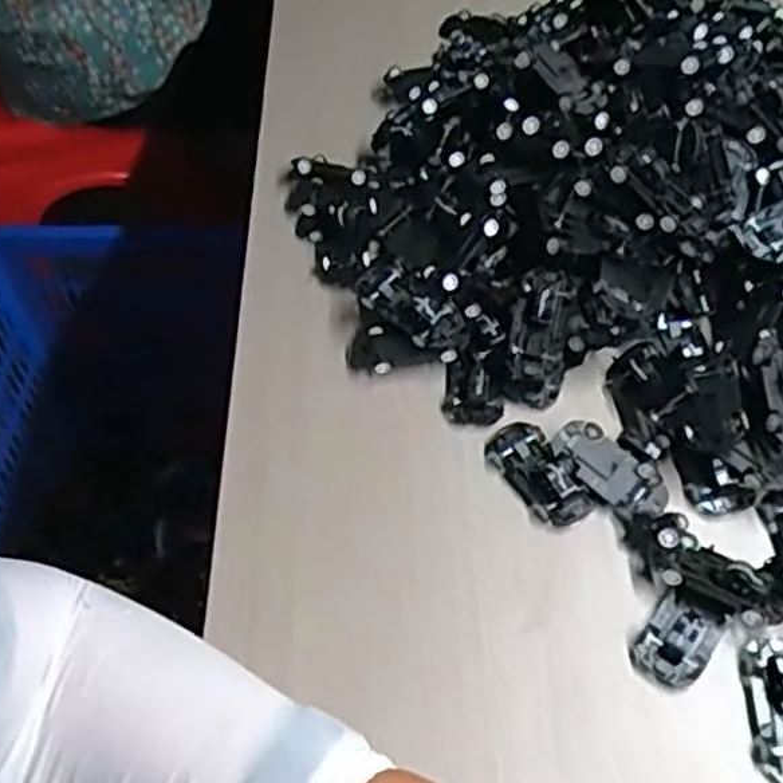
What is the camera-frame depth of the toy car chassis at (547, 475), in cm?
46.2
